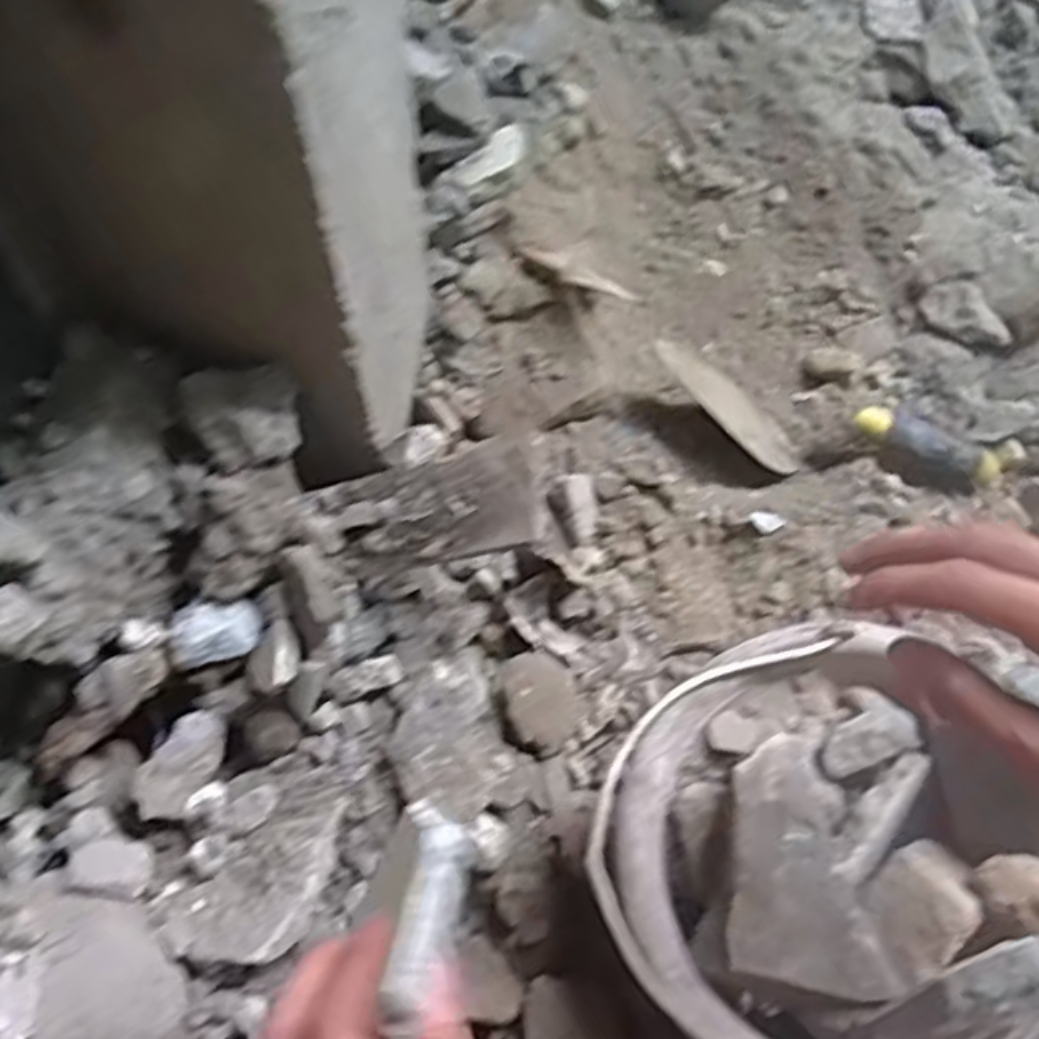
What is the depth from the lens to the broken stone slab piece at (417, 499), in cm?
58.3
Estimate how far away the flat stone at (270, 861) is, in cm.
57.3
